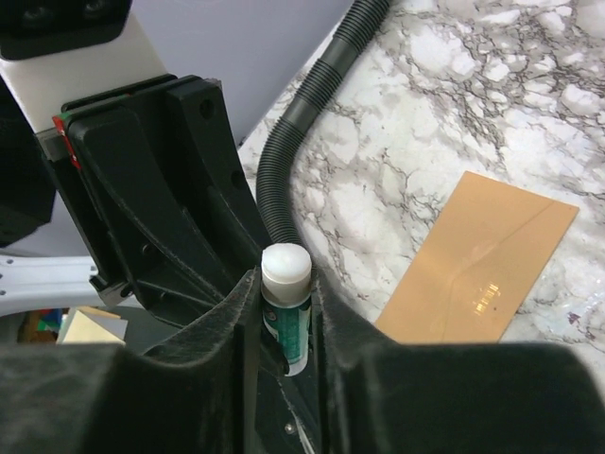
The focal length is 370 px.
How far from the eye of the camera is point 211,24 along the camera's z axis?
55.4cm

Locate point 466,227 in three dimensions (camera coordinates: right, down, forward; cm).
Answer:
(16.4, -0.2, 37.7)

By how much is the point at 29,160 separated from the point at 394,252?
339 mm

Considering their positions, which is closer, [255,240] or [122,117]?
[122,117]

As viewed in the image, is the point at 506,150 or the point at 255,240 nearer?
the point at 255,240

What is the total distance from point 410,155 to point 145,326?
1.789 ft

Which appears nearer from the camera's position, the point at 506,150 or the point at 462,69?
the point at 506,150

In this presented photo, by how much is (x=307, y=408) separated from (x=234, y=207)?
13.51 inches

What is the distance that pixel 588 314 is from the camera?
29.9 cm

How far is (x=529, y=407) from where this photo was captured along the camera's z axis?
0.03 meters

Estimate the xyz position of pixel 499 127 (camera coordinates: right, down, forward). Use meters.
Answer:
(0.204, -0.108, 0.387)

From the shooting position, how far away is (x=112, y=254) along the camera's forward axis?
0.17 m

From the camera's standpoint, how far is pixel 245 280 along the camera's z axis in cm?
13.1

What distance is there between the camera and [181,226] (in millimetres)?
145

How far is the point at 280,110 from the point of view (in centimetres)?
61.7

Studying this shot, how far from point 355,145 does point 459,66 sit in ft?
0.51

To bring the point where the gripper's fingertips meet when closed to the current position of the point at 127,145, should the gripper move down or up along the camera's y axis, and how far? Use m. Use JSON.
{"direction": "up", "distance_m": 0.050}

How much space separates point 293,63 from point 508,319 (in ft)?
1.76

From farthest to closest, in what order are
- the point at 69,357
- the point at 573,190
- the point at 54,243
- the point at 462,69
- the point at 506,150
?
1. the point at 54,243
2. the point at 462,69
3. the point at 506,150
4. the point at 573,190
5. the point at 69,357

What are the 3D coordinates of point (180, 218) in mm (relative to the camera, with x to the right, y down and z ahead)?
(-49, -5, 145)

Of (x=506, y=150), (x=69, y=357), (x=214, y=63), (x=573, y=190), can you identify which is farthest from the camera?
(x=214, y=63)

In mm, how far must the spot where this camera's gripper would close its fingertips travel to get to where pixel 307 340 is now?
32

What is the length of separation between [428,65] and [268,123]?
27.4 cm

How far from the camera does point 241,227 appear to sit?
160mm

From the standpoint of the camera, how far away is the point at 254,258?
161mm

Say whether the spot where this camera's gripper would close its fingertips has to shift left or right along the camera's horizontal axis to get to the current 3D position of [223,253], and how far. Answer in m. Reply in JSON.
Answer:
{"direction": "left", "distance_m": 0.030}

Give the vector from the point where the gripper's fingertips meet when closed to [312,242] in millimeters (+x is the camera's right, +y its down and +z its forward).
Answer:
(15, -2, 346)
